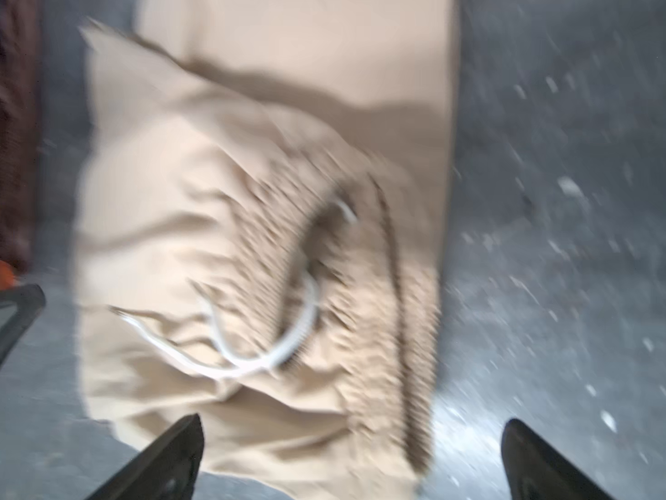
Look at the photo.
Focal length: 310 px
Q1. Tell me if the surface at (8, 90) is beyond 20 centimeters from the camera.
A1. Yes

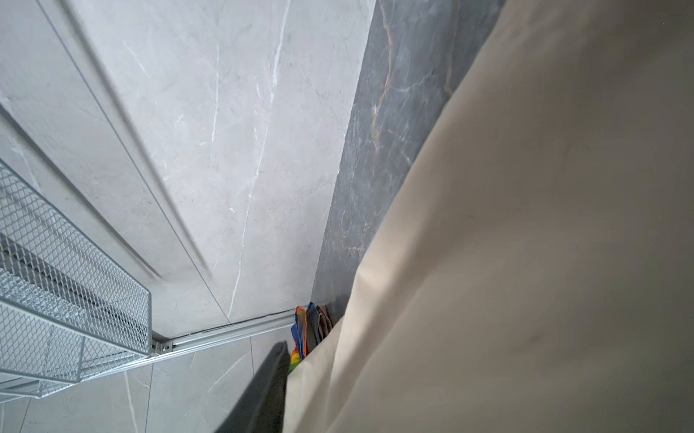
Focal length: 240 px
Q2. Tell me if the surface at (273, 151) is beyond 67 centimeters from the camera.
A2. No

